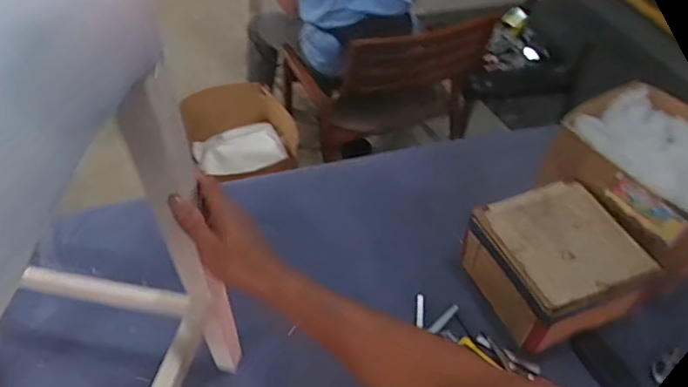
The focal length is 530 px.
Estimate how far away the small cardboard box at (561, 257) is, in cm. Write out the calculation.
Edge pixels: (511, 196), (601, 324)
Real size ≈ 26.0 cm
Apparent size = √((601 − 511)² + (324 − 196)²) = 156 px
Depth = focal length × real size ÷ apparent size = 530 × 26.0 ÷ 156 = 88.3 cm
